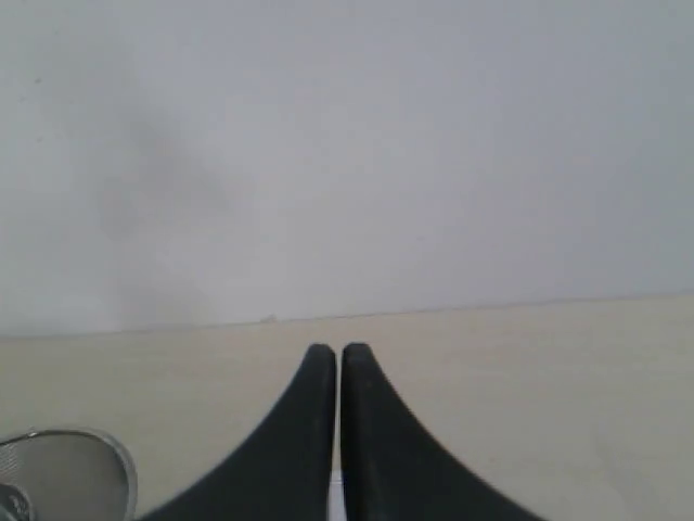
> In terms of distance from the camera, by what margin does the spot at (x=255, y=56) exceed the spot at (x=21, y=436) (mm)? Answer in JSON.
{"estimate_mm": 105}
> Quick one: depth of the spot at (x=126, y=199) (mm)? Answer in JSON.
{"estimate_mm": 664}
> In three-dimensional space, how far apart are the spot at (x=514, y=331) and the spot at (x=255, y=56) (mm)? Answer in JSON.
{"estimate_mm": 425}
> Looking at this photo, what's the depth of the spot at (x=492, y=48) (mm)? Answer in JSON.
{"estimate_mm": 547}
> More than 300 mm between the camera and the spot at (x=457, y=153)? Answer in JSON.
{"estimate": true}
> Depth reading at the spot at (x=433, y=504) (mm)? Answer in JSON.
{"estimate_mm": 62}
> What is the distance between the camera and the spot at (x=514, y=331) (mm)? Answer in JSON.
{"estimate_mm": 627}
